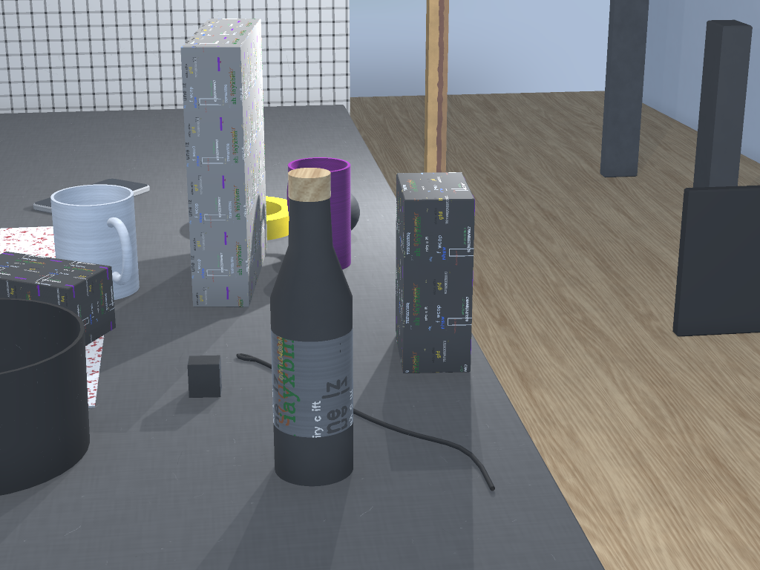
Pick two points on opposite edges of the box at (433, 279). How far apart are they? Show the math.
True size ≈ 18.1 cm
Endpoints: (433, 372), (435, 172)
Apparent size = √((435 - 433)² + (372 - 172)²) = 200 px
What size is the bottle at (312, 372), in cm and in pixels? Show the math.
True size ≈ 23.5 cm
Endpoints: (309, 167), (314, 485)
Apparent size = √((314 - 309)² + (485 - 167)²) = 318 px
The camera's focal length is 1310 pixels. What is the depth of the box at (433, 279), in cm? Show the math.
Depth = focal length · true size / apparent size = 1310 · 18.1 / 200 = 118.6 cm
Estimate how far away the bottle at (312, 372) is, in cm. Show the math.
Depth = focal length · true size / apparent size = 1310 · 23.5 / 318 = 96.8 cm
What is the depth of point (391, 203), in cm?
169.9
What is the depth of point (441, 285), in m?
1.145
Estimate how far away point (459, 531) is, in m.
0.910
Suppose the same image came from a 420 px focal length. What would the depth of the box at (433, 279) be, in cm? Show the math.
Depth = focal length · true size / apparent size = 420 · 18.1 / 200 = 38.0 cm
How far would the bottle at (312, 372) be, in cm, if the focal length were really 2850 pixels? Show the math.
Depth = focal length · true size / apparent size = 2850 · 23.5 / 318 = 210.6 cm
